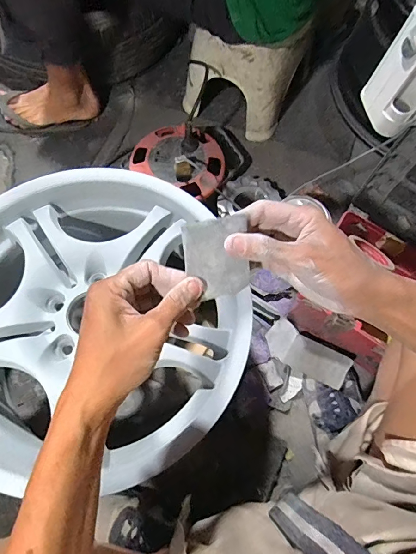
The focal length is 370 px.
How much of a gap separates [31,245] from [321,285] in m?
0.442

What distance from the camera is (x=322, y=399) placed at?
25.77 inches

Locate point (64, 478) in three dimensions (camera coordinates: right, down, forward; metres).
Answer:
(-0.091, 0.129, 0.236)

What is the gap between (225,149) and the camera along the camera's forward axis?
2.646 feet

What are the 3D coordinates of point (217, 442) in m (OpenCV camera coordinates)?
(0.017, 0.289, 0.650)

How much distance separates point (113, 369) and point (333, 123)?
849 mm

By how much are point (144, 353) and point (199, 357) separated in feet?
0.827

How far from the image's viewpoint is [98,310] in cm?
27.5

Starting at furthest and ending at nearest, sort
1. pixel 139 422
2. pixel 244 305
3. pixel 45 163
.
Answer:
pixel 45 163
pixel 139 422
pixel 244 305

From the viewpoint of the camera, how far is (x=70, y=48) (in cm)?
82.3

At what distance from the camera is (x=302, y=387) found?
69.2cm

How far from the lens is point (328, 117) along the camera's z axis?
2.928 ft

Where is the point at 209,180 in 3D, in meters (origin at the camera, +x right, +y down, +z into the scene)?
(0.002, -0.198, 0.758)

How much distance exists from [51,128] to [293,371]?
0.777 metres

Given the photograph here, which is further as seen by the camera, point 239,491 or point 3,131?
point 3,131

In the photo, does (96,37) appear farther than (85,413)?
Yes

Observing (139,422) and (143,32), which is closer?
(139,422)

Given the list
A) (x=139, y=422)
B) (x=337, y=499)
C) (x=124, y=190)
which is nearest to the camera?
(x=337, y=499)

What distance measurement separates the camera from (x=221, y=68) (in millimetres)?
760

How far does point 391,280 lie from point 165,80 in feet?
2.674

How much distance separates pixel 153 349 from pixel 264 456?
1.586ft

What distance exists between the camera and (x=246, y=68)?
0.735 metres

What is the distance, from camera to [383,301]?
1.001ft
